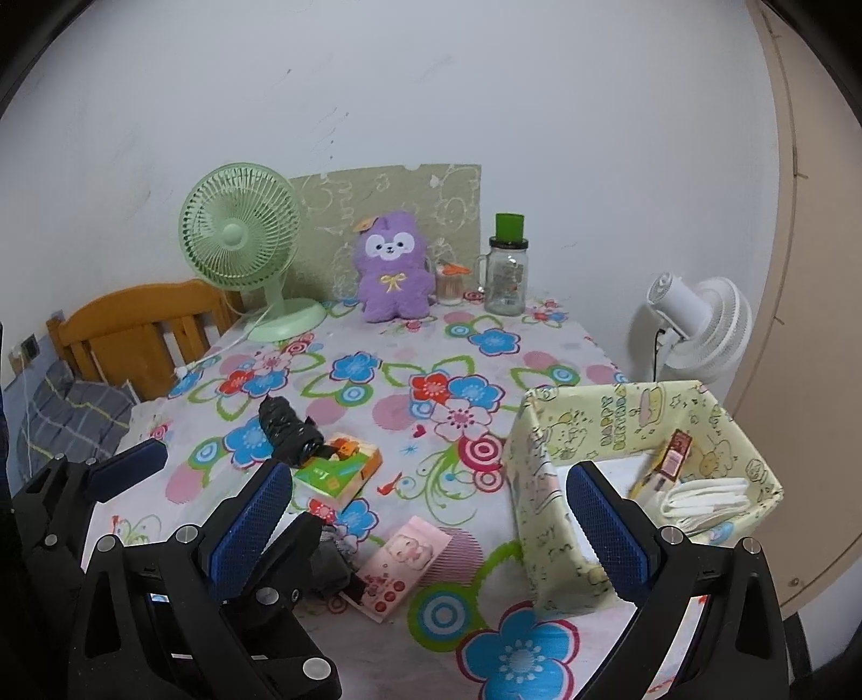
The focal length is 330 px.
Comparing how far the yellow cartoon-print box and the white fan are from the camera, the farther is the white fan.
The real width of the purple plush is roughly 12.5 centimeters.
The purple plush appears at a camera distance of 56.9 centimeters.
